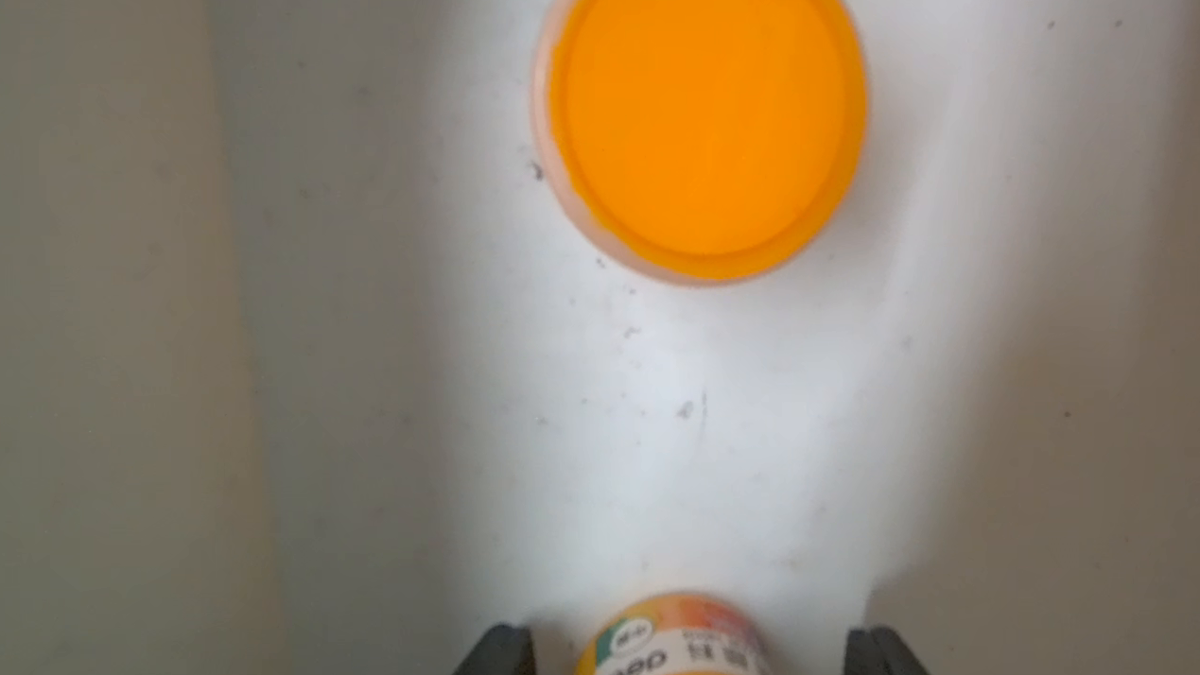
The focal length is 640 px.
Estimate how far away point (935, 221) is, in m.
0.104
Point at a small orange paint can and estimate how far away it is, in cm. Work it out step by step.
Position in the image: (702, 92)
Edges: (532, 97), (867, 97)
Size in the image = 867 - 532 = 335 px
Actual size ≈ 3.5 cm
Distance from the camera = focal length × actual size / size in the image = 640 × 3.5 / 335 = 6.7 cm
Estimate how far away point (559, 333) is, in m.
0.104
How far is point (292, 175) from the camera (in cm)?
9.9
